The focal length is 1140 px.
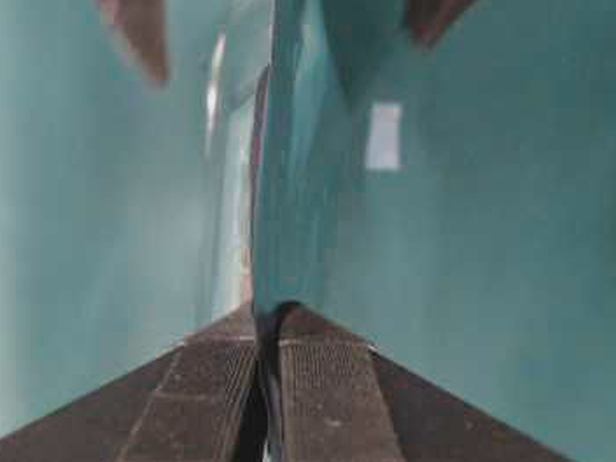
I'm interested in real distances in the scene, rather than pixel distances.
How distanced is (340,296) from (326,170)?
0.04m

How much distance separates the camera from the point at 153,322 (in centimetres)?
31.4

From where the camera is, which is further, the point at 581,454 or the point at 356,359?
the point at 581,454

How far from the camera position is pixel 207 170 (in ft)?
1.00

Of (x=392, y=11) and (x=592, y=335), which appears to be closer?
(x=392, y=11)

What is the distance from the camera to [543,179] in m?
0.32

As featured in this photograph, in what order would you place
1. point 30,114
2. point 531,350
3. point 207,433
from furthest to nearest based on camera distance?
point 531,350 → point 30,114 → point 207,433

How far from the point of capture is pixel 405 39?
30.2 cm

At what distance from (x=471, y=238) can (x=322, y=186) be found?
0.05 m

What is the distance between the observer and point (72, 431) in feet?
0.32

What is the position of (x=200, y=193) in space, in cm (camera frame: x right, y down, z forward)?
(-2.9, -1.0, 30.5)

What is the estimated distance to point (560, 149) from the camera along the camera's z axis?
1.041 ft

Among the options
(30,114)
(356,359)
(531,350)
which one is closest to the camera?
(356,359)

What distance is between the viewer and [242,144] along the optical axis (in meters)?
0.30

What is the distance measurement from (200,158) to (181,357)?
183 millimetres

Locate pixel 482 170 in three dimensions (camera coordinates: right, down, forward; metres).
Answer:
(0.048, -0.017, 0.316)

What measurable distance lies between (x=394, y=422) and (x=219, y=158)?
0.21 m

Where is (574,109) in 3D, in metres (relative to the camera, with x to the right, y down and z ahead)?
(0.073, -0.033, 0.314)

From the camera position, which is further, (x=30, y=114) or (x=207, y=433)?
(x=30, y=114)

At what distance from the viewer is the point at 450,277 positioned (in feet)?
1.06

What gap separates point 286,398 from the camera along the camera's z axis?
11.5 centimetres

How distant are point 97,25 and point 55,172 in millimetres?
40

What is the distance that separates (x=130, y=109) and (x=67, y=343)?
0.222 feet
